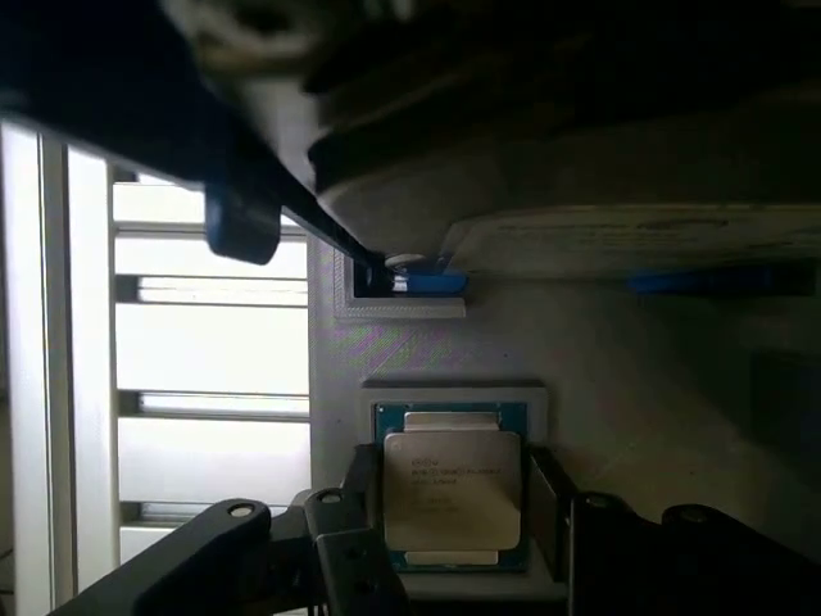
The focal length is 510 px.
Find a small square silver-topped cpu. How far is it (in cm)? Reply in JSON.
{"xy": [452, 481], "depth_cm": 14.8}
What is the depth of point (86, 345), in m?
0.173
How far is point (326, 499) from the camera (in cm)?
10.8
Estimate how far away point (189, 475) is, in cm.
17.5
